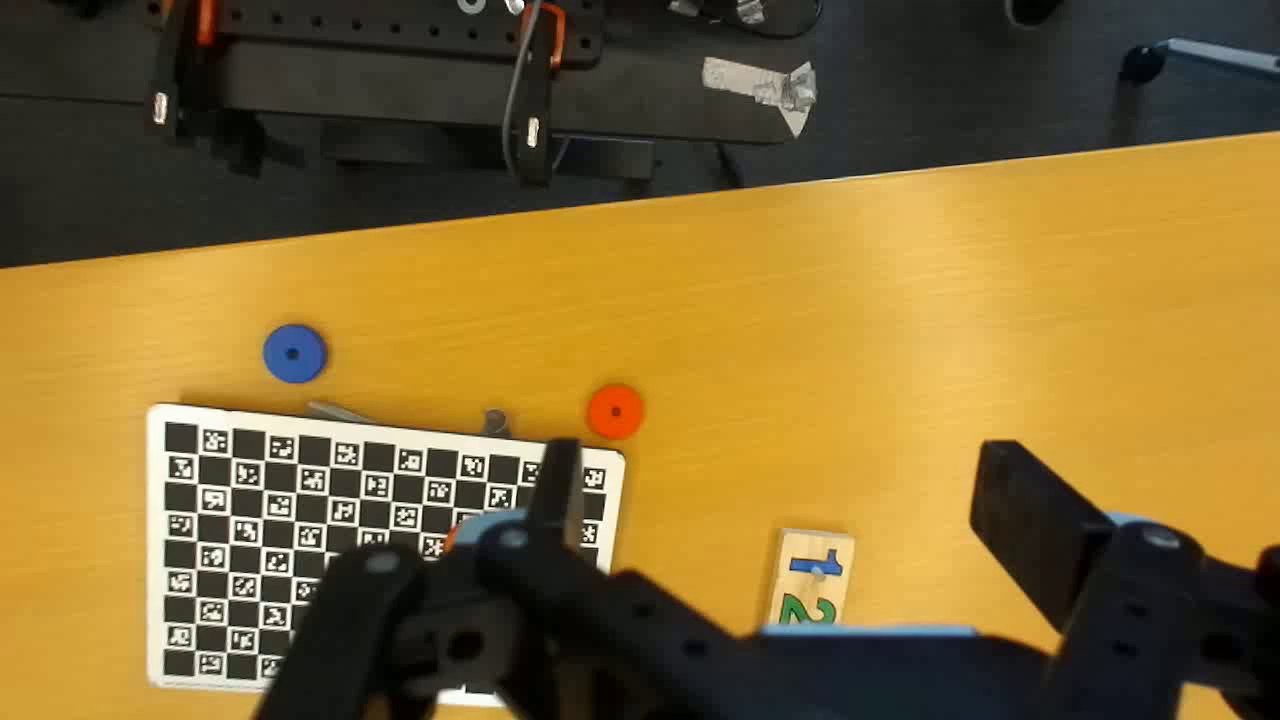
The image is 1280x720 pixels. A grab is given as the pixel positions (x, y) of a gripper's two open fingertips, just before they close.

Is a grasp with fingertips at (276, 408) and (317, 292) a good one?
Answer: No

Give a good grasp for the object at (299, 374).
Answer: [[279, 311], [320, 393]]

